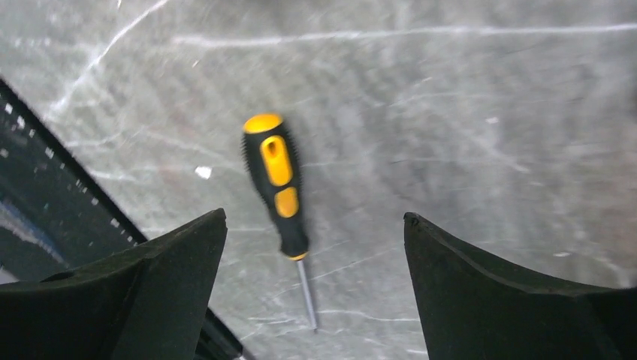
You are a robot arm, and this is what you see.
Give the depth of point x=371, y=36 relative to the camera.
17.0 cm
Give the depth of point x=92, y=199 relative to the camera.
22.5 cm
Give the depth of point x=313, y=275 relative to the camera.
25.7 cm
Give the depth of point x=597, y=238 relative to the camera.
23.1 cm
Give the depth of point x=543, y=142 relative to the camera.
19.7 cm
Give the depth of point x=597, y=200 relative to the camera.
21.6 cm
